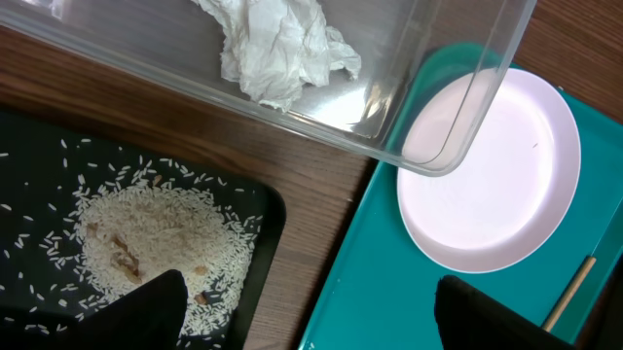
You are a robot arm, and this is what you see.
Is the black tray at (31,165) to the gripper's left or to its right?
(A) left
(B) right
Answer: (A) left
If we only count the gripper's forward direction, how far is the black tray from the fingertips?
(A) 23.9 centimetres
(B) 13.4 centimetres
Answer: (B) 13.4 centimetres
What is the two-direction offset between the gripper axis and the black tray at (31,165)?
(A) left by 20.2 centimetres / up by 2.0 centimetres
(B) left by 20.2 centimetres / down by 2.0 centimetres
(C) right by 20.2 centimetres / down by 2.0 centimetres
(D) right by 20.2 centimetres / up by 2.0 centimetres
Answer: (B) left by 20.2 centimetres / down by 2.0 centimetres
